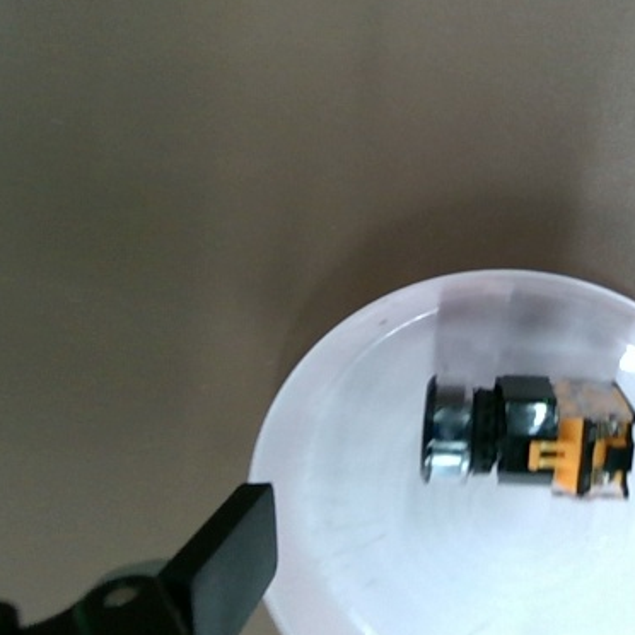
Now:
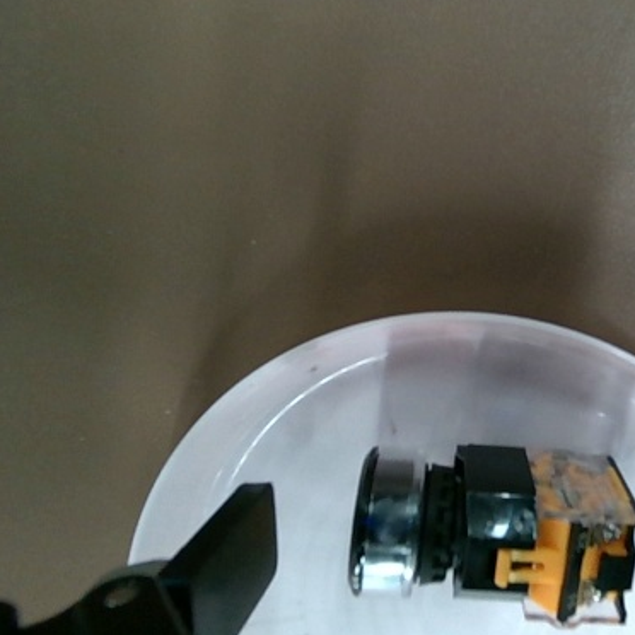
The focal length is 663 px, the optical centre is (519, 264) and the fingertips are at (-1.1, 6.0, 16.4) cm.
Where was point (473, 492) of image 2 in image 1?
[510, 403]
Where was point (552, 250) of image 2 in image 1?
[562, 221]
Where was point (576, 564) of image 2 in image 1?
[588, 452]
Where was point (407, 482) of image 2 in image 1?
[460, 400]
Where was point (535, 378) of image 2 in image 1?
[554, 320]
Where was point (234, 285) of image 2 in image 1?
[309, 261]
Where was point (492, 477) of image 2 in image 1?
[524, 394]
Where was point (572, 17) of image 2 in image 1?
[570, 44]
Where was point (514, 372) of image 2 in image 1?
[538, 317]
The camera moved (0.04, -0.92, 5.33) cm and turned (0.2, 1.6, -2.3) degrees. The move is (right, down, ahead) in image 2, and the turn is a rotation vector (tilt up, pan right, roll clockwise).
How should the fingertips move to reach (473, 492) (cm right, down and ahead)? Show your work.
Same point in image 1: (510, 403)
Lens distortion: small
Without the rotation = (510, 403) rotated by (-0.2, -1.6, 2.3) degrees = (486, 405)
Shift in y = 405 − 492 = -87 px
Pixels from centre = 405 − 264 = 141 px
Depth = (focal length × move down − pixels from centre × move ahead) ÷ shift = (663 × (-0.92) − 141 × 5.33) ÷ (-87) = (-609.96 − 751.53) ÷ (-87) = -1361.49 ÷ (-87) = 15.6 cm
Right of the camera = (x − centre x) × depth ÷ focal length = (473 − 519) × 15.6 ÷ 663 = -1.1 cm
Down from the camera = (y − centre y) × depth ÷ focal length = (492 − 264) × 15.6 ÷ 663 = 5.4 cm
Offset = (right, down, depth) − fingertips = (-1.1, 5.4, 15.6) − (-1.1, 6.0, 16.4) = (0.0, -0.6, -0.8) cm
Between the fingers? yes
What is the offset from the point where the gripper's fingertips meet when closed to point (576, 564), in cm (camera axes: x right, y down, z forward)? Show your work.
Same point in image 1: (588, 452)
Lens distortion: small
Without the rotation = (588, 452) rotated by (-0.2, -1.6, 2.3) degrees = (562, 456)
Shift in y = 456 − 564 = -108 px
Pixels from centre = 456 − 264 = 192 px
Depth = (focal length × move down − pixels from centre × move ahead) ÷ shift = (663 × (-0.92) − 192 × 5.33) ÷ (-108) = (-609.96 − 1023.36) ÷ (-108) = -1633.32 ÷ (-108) = 15.1 cm
Right of the camera = (x − centre x) × depth ÷ focal length = (576 − 519) × 15.1 ÷ 663 = 1.3 cm
Down from the camera = (y − centre y) × depth ÷ focal length = (564 − 264) × 15.1 ÷ 663 = 6.8 cm
Offset = (right, down, depth) − fingertips = (1.3, 6.8, 15.1) − (-1.1, 6.0, 16.4) = (2.4, 0.8, -1.3) cm
Between the fingers? maybe
